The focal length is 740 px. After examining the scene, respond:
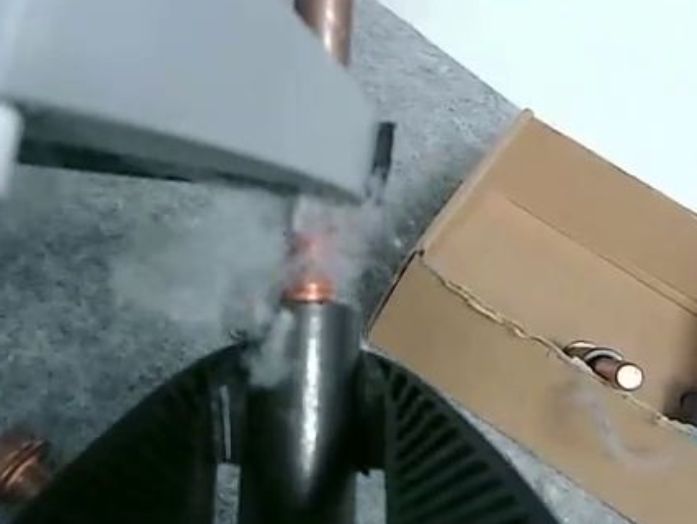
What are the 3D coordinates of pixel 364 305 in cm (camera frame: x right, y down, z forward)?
(0.6, 1.8, 30.1)

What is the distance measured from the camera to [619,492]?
10.52 inches

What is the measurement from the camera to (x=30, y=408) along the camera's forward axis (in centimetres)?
21.9

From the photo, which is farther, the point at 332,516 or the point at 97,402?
the point at 97,402

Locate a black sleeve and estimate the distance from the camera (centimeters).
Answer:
(298, 442), 10.7 centimeters

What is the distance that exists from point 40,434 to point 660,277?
11.91 inches

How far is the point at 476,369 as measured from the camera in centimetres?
26.6

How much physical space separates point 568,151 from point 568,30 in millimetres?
133

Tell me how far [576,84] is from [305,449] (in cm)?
41.5

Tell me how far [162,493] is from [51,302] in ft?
0.582

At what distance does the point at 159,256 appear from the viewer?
27.9 centimetres

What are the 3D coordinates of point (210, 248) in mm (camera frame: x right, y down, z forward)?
(-55, -6, 291)

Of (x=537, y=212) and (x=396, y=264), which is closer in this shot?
(x=396, y=264)

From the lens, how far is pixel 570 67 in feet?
1.530

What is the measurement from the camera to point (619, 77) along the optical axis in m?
0.451

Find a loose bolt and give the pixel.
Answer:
(13, 465)

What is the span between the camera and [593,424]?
0.840 ft

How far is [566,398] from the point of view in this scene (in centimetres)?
25.5

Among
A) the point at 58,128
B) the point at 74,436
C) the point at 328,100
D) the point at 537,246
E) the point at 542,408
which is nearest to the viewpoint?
the point at 58,128
